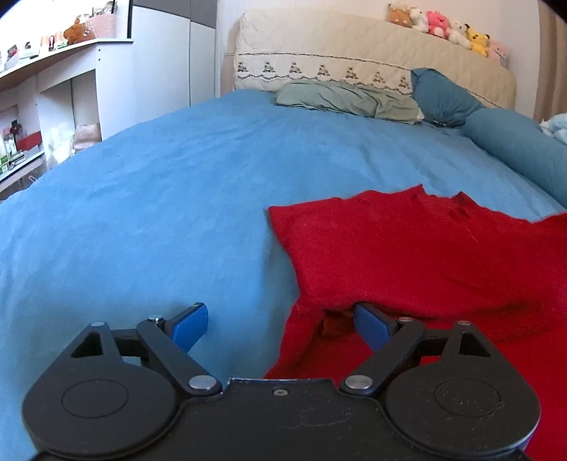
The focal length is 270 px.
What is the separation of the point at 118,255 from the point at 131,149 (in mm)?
305

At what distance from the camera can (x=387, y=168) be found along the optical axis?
0.398m

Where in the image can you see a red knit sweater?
(425, 255)

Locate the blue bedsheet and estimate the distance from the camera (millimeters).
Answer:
(159, 198), 259 millimeters

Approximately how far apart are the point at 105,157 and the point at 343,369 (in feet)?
1.509

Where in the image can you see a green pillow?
[347,97]

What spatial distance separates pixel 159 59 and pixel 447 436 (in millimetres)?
1184

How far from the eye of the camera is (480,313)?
152 millimetres

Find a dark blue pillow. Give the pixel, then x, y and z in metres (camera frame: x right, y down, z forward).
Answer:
[446,95], at (0.838, -0.779, 0.976)

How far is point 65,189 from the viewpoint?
26.0 cm

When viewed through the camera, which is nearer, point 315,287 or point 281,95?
point 315,287

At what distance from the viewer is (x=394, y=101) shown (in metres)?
0.920

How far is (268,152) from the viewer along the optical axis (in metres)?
0.404

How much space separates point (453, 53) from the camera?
94.3cm

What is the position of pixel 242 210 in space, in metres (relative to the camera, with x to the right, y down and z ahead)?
(-0.039, -0.036, 0.250)

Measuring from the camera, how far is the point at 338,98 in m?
0.943

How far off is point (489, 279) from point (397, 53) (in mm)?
1446

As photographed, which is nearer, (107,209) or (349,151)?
(107,209)

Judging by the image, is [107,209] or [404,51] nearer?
[107,209]

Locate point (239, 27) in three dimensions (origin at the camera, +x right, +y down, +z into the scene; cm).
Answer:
(-25.1, -129.7, 111.7)

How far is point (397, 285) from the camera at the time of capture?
167 mm
